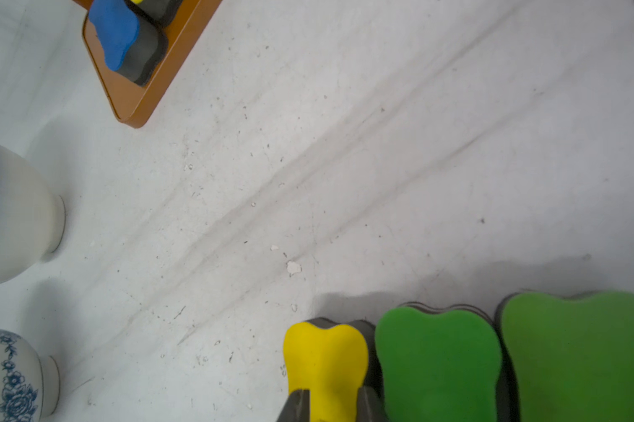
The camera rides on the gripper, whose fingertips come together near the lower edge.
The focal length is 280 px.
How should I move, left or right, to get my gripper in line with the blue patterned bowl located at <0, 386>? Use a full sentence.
Relative to my fingers, the blue patterned bowl located at <0, 386> is on my left.
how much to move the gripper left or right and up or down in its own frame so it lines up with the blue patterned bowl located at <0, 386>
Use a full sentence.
To center the blue patterned bowl located at <0, 386> on the tool axis, the gripper moves 233 mm left and 83 mm down.
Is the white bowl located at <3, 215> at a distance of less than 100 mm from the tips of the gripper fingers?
no
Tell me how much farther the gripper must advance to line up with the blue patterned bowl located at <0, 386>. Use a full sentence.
The blue patterned bowl located at <0, 386> lies ahead of the gripper tips, along the gripper axis, by 70 mm.
